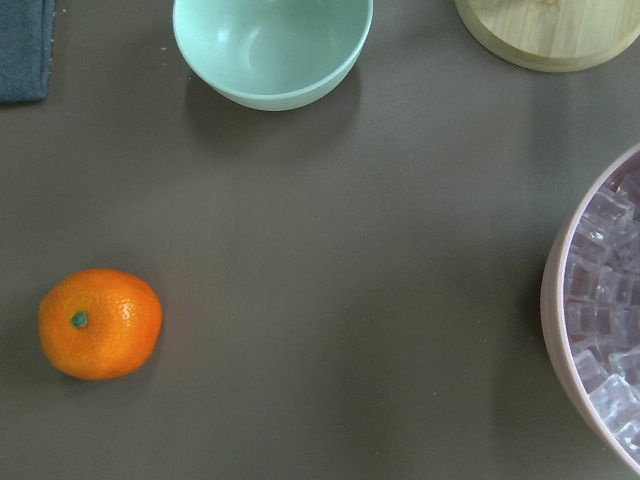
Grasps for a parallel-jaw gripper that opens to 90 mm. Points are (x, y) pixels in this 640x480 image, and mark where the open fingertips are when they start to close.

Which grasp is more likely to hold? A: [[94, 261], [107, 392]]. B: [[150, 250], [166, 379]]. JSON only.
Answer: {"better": "A", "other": "slips"}

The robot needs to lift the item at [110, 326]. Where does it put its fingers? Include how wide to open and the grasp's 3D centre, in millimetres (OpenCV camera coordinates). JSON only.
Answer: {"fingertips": [[100, 395], [114, 257]], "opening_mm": 90, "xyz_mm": [-141, 57, 306]}

